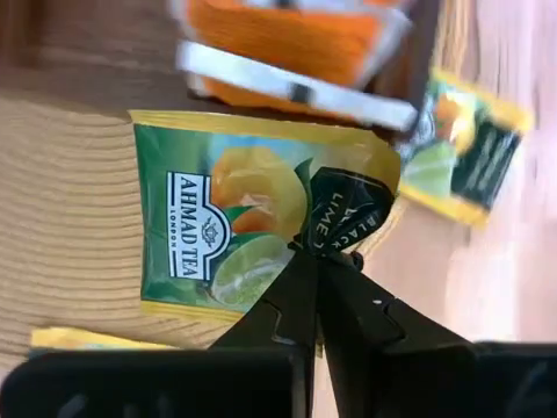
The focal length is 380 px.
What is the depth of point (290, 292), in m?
0.08
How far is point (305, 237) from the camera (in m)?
0.10
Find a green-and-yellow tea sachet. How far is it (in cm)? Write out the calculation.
Pixel: (257, 185)
Endpoints: (143, 211), (378, 228)
Apparent span = sqrt((378 - 143)^2 + (228 - 211)^2) = 236 px
Actual span: about 6.5 cm
Distance from the camera = focal length * actual span / apparent span = 380 * 6.5 / 236 = 10.5 cm
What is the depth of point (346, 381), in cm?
7.6
